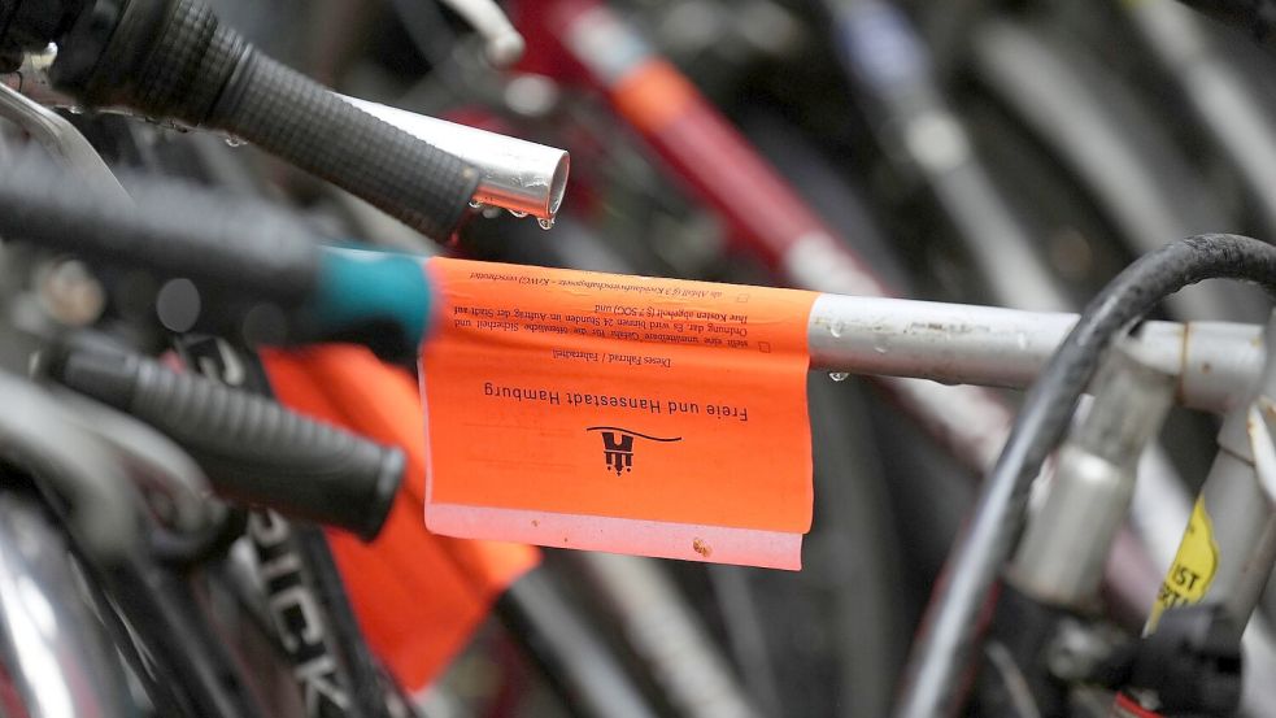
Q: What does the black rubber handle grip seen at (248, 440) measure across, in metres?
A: approx. 0.030 metres
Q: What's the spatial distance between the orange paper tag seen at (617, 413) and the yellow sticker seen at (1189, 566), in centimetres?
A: approx. 18.2 centimetres
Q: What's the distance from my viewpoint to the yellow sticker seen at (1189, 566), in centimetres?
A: approx. 63.9 centimetres
